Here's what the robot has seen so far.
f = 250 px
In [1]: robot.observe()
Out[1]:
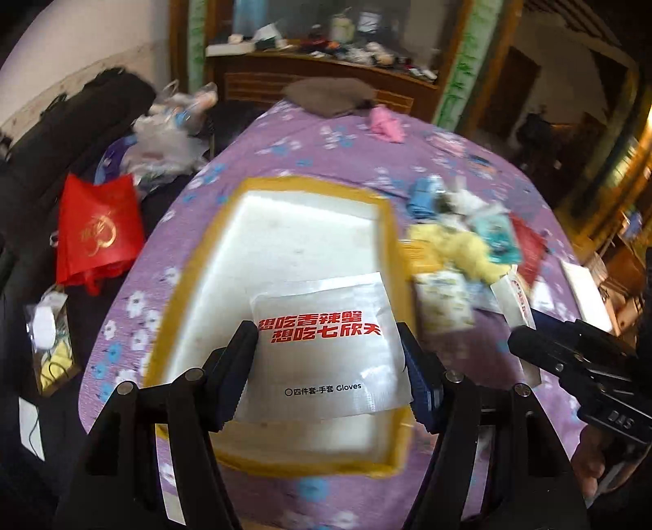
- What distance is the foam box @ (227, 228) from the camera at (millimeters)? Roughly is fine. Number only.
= 267
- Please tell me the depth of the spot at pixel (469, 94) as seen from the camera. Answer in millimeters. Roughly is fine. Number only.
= 984
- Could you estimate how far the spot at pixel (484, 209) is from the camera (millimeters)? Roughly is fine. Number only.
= 298
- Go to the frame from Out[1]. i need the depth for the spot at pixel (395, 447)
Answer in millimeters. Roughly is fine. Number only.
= 137
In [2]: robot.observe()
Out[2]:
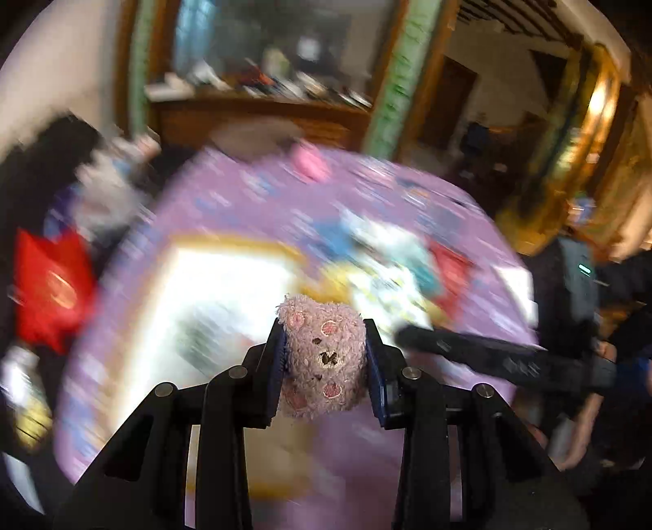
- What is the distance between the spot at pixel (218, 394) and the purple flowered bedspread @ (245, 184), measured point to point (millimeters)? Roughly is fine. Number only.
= 495
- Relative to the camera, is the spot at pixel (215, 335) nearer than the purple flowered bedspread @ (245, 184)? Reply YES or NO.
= YES
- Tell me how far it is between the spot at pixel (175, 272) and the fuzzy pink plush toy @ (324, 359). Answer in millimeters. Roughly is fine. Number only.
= 283
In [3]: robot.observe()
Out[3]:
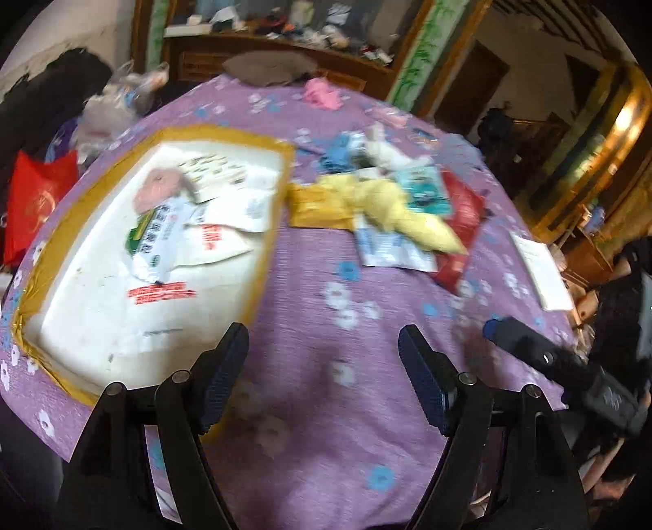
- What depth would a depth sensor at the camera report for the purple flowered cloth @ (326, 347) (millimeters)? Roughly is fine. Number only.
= 190
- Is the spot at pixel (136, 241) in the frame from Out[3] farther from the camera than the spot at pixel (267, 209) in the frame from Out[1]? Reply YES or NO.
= NO
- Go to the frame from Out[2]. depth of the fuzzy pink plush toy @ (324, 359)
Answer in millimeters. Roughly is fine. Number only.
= 102
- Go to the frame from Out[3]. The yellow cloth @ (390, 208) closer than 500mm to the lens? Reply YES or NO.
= YES
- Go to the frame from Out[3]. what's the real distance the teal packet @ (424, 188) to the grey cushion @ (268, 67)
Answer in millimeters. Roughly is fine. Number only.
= 522
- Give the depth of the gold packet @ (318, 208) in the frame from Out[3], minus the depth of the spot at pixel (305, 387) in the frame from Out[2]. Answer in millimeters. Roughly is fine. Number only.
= 137
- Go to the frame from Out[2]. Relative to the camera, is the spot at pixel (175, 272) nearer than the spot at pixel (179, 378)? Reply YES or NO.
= NO
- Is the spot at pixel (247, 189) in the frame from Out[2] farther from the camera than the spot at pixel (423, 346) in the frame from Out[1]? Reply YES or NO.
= YES
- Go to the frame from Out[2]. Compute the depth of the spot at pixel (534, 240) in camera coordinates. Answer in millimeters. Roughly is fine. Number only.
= 1705
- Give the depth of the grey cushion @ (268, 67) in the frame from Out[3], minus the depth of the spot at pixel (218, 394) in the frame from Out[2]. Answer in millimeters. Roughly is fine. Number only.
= 404
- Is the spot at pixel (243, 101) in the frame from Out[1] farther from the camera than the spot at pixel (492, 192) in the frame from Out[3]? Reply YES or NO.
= YES
